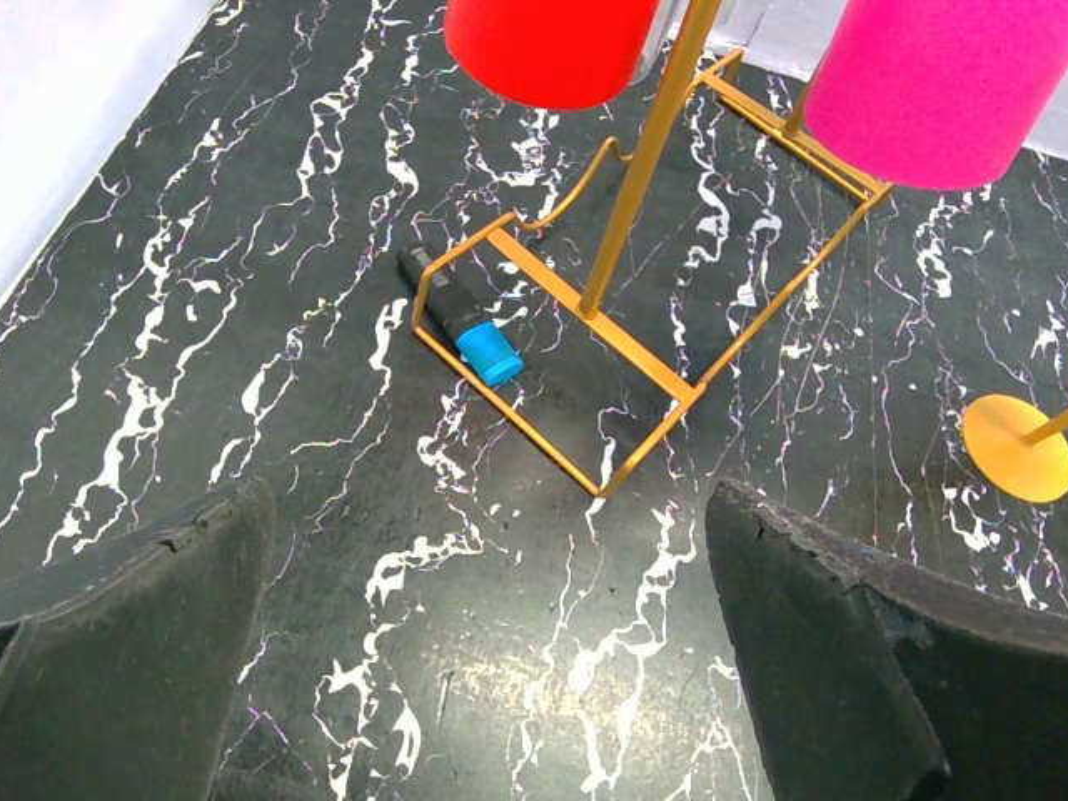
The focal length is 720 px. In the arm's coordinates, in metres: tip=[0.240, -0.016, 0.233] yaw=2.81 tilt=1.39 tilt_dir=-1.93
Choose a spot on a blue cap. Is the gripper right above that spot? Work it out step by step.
Blue cap: pixel (489, 354)
Going straight down, the gripper lands at: (419, 672)
Offset right in the image ≈ 0.030 m
Offset up in the image ≈ 0.169 m
Image right, in the arm's axes = (cos(yaw), sin(yaw)) = (cos(2.81), sin(2.81)) = (-0.946, 0.326)
Image up, in the arm's axes = (-sin(yaw), cos(yaw)) = (-0.326, -0.946)
Move = offset right × image right + offset up × image up = 0.030 × (-0.946, 0.326) + 0.169 × (-0.326, -0.946) = (-0.083, -0.150) m
New position = tip + move = (0.240, -0.016) + (-0.083, -0.150) = (0.157, -0.166) m
Length of the move = √((-0.083)² + (-0.150)²) = 0.171 m
Lined up (within 0.02 m)? 0.171 ≥ 0.02, so no
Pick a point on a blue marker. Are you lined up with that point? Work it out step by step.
Blue marker: pixel (456, 312)
Going straight down, the gripper lands at: (419, 672)
Offset right in the image ≈ 0.010 m
Offset up in the image ≈ 0.196 m
Image right, in the arm's axes = (cos(yaw), sin(yaw)) = (cos(2.81), sin(2.81)) = (-0.946, 0.326)
Image up, in the arm's axes = (-sin(yaw), cos(yaw)) = (-0.326, -0.946)
Move = offset right × image right + offset up × image up = 0.010 × (-0.946, 0.326) + 0.196 × (-0.326, -0.946) = (-0.073, -0.182) m
New position = tip + move = (0.240, -0.016) + (-0.073, -0.182) = (0.167, -0.198) m
Length of the move = √((-0.073)² + (-0.182)²) = 0.196 m
Lined up (within 0.02 m)? 0.196 ≥ 0.02, so no
